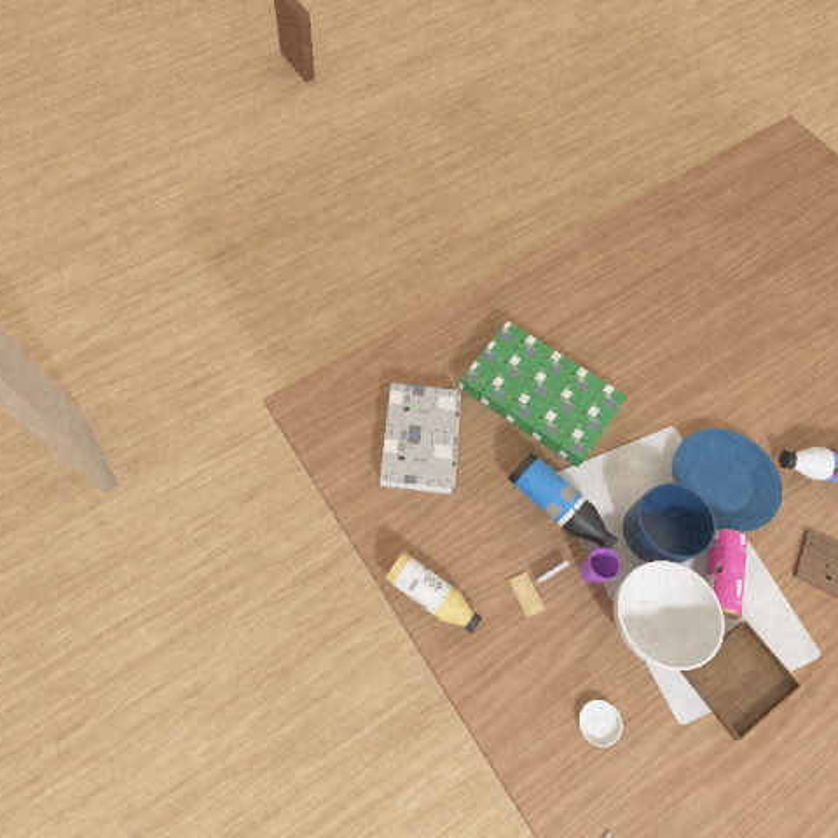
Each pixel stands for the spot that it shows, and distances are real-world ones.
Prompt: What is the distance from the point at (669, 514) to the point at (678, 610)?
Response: 15.8 cm.

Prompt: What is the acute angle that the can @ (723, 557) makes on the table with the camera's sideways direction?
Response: 74 degrees.

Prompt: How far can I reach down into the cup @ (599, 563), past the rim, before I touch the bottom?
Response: 5.7 cm.

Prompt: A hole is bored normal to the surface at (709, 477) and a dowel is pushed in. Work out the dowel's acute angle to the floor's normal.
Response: 0 degrees.

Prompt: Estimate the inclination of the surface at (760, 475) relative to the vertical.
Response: 66 degrees.

